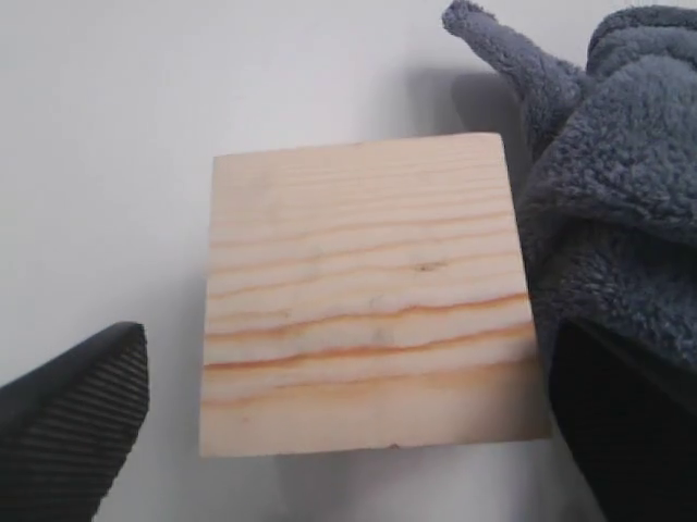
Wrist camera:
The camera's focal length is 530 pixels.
From this vantage point, how far off is the wooden cube at 365,310? Answer 'not visible' if you can't see it.
around 13.2 cm
Estimate how far from the lens point 191,314 is.
around 21.7 cm
Camera distance of the towel at 620,208? Answer 'not visible' if you can't see it.
around 14.6 cm
Are the camera and point 494,90 more than 58 cm apart? True or false?
false
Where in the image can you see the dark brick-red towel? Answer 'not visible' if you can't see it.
not visible
